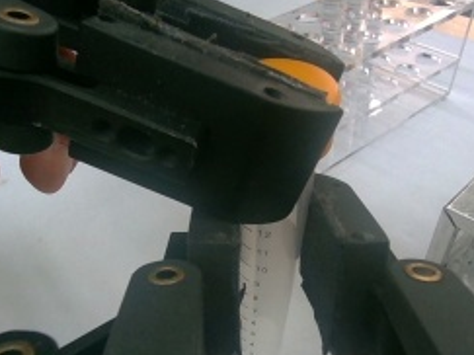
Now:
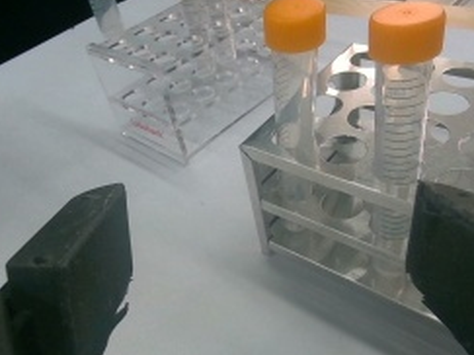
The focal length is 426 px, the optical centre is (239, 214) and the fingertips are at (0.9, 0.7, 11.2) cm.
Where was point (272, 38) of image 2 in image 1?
out of view
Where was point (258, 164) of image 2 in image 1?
[463, 233]
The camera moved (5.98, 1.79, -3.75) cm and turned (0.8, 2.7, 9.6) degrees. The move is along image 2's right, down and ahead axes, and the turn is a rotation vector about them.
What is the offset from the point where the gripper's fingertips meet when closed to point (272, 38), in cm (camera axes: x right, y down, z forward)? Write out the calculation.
Same point in image 1: out of view, so can't triangulate
Depth by eye ≈ 14.1 cm
Right of the camera = (x - centre x) × depth / focal length = (272 - 239) × 14.1 / 426 = 1.1 cm
Down from the camera = (y - centre y) × depth / focal length = (38 - 214) × 14.1 / 426 = -5.8 cm
From the fingertips = (right, down, depth) - fingertips = (1.1, -5.8, 14.1) - (0.9, 0.7, 11.2) = (0.2, -6.5, 2.9) cm
Between the fingers? no
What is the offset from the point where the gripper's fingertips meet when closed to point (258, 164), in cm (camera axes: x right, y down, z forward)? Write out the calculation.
Same point in image 1: (463, 233)
Lens distortion: small
With the camera's turn undone = (463, 233) rotated by (-0.8, -2.7, -9.6) degrees = (439, 203)
Shift in x = 439 - 258 = 181 px
Pixels from centre = 439 - 239 = 200 px
Depth = (focal length × move right - pixels from centre × move ahead) / shift = (426 × 5.98 - 200 × (-3.75)) / 181 = (2547.48 - (-750)) / 181 = 3297.48 / 181 = 18.2 cm
Right of the camera = (x - centre x) × depth / focal length = (258 - 239) × 18.2 / 426 = 0.8 cm
Down from the camera = (y - centre y) × depth / focal length = (164 - 214) × 18.2 / 426 = -2.1 cm
From the fingertips = (right, down, depth) - fingertips = (0.8, -2.1, 18.2) - (0.9, 0.7, 11.2) = (-0.1, -2.8, 7.0) cm
Between the fingers? no
